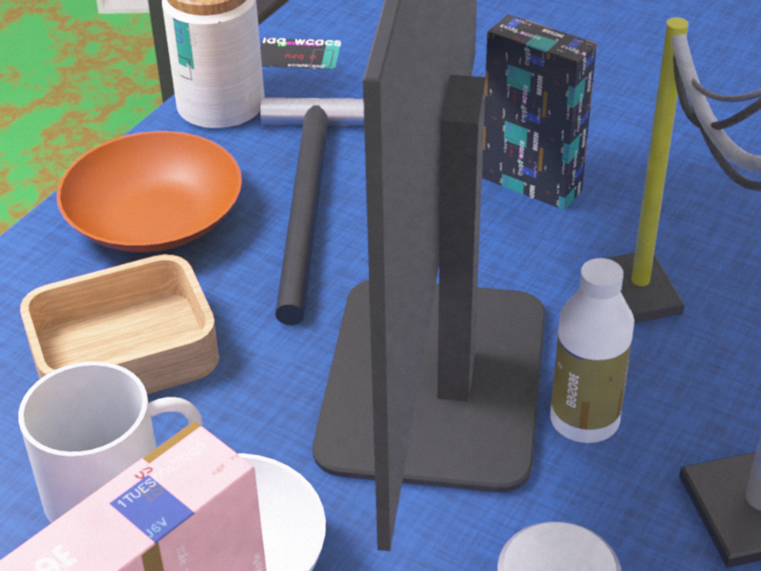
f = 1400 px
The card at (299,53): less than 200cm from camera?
yes

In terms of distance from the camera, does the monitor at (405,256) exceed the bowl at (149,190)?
no

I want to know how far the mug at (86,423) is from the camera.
107.4cm

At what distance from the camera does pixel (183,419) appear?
111.9cm

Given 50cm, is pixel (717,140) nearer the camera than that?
no

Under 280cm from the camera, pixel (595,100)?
yes

